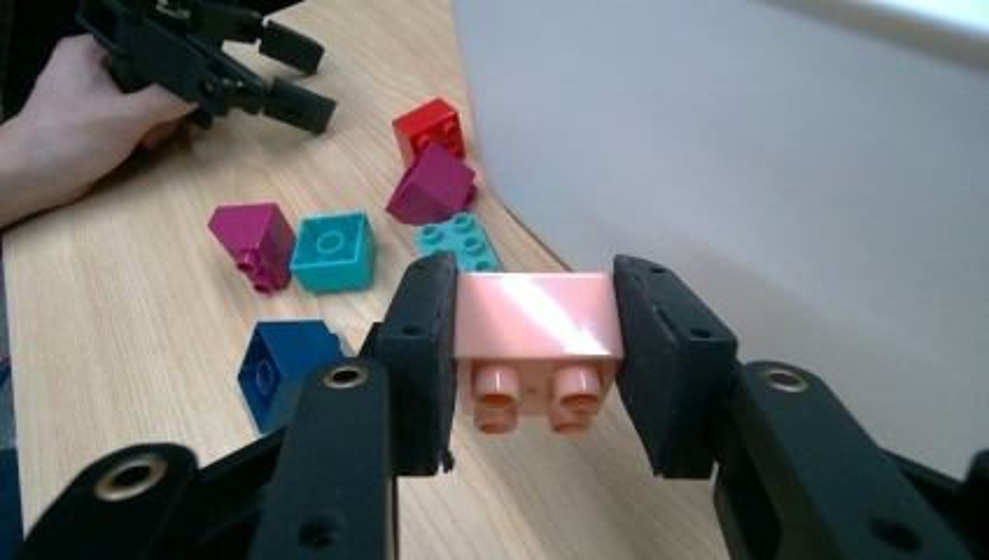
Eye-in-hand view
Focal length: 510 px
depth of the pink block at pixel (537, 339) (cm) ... 10
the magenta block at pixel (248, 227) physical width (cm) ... 3
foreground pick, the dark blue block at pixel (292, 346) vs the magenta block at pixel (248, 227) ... dark blue block
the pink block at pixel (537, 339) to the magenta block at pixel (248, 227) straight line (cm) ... 19
